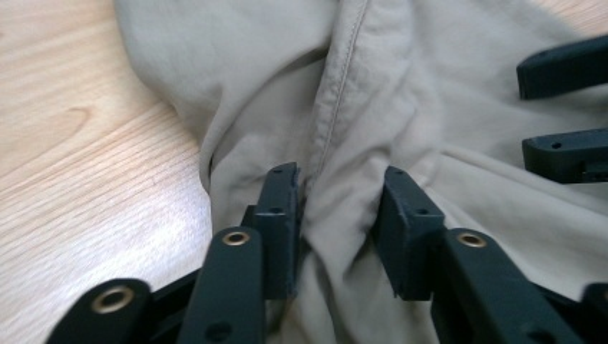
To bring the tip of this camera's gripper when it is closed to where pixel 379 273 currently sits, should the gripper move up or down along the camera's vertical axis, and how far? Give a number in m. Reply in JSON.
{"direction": "down", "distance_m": 0.023}

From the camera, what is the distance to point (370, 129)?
0.105 meters

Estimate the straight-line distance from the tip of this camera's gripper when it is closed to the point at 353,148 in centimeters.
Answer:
1.9

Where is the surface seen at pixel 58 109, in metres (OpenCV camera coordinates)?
(-0.105, -0.027, 0.132)

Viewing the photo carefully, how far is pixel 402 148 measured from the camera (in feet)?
0.415

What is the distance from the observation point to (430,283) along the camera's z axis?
7.4 centimetres

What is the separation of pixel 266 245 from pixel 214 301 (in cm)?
2.4

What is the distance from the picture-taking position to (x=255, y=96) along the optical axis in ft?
0.393

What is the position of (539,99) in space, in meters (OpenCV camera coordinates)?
(0.122, -0.037, 0.158)

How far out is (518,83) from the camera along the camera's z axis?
0.166 m

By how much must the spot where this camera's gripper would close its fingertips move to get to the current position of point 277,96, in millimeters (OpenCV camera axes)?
(-21, -37, 12)

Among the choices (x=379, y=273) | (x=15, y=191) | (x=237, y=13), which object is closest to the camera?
(x=379, y=273)

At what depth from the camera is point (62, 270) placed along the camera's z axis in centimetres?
10.5

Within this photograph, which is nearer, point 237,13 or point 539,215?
point 539,215

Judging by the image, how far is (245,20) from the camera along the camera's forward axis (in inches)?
5.98

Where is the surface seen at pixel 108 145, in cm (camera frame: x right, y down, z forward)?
(-8.0, -1.1, 12.7)

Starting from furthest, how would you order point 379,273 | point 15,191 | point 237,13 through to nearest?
point 237,13, point 15,191, point 379,273

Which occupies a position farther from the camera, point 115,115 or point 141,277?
point 115,115

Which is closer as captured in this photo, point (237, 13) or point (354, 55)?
point (354, 55)

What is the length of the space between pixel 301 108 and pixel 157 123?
6.4 centimetres

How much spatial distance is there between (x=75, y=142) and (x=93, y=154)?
0.010 m

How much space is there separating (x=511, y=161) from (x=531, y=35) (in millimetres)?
110

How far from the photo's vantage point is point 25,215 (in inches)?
4.39

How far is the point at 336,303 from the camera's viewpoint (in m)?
0.086

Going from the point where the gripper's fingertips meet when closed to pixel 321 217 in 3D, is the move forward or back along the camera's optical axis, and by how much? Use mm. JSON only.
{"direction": "back", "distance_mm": 19}

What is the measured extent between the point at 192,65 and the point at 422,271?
112mm

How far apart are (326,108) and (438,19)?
12.6cm
